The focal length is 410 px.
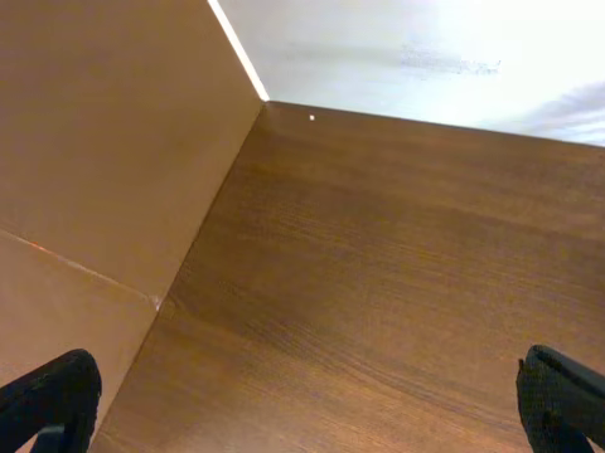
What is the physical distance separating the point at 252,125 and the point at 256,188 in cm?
14.5

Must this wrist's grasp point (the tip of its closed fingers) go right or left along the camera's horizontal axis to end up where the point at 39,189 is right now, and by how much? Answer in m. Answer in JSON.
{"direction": "left", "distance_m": 0.296}

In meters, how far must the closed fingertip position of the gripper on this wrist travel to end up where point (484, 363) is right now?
0.479

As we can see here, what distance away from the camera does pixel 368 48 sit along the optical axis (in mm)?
581

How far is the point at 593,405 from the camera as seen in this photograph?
2.83 inches

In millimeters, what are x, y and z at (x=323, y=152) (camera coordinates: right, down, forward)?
(37, -128, 711)

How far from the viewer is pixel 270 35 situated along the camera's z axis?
0.638m

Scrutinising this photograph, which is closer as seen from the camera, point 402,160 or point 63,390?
point 63,390

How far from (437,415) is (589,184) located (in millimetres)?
381

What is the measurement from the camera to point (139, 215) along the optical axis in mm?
597

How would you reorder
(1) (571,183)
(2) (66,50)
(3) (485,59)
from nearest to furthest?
(2) (66,50) < (3) (485,59) < (1) (571,183)

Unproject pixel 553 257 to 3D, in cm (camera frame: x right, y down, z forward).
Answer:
(33.4, 4.1, 52.5)

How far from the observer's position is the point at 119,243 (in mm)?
577

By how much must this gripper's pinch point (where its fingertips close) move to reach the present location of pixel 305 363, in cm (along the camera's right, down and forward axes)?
(0.1, 15.4, 46.8)

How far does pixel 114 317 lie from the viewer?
59.6 cm

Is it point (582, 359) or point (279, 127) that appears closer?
point (582, 359)

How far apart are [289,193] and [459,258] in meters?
0.294

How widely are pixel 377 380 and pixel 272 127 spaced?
1.578 ft

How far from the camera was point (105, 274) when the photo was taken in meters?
0.567

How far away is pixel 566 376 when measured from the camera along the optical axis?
0.262 ft

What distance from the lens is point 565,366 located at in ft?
0.269

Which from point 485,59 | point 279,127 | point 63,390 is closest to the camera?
point 63,390

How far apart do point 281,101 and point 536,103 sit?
1.449ft

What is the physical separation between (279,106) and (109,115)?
34.6 cm

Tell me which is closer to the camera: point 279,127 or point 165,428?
point 165,428

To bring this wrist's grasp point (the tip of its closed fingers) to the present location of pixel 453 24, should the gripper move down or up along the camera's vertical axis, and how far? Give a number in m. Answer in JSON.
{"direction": "up", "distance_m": 0.282}

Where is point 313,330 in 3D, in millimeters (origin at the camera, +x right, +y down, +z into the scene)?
(16, 147, 581)
